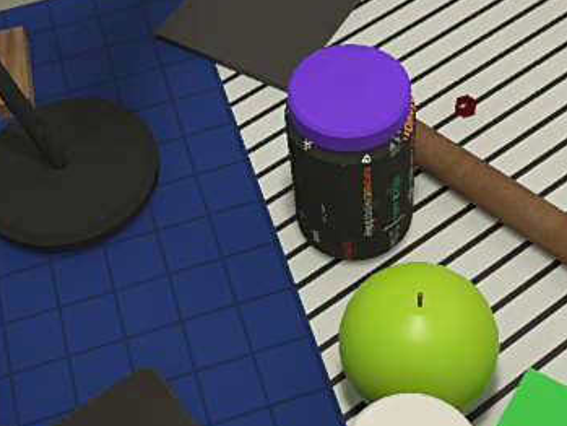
(1) I want to know how far the tile located at 262,13 is from the camera. Give it in m. Leave out the unit.
Solution: 0.717
(2) whether the spot at 559,226 is farther from the viewer than the spot at 332,17
Solution: No
(3) Is the separation between the spot at 15,127 and the camera under 0.3 meters?
Solution: No
(4) Which is nearest the camera out of the spot at 265,402 and the spot at 130,140?
Solution: spot at 265,402
(5) What's the distance from my viewpoint to the spot at 218,423 in m? Leave out the unit.
Solution: 0.557
(6) How far does the camera sit from the spot at 83,283 in m? Leave out the unit.
Solution: 0.612
(7) distance the spot at 218,423 and the tile located at 262,13
Give it in m. Leave out the unit.
Solution: 0.296
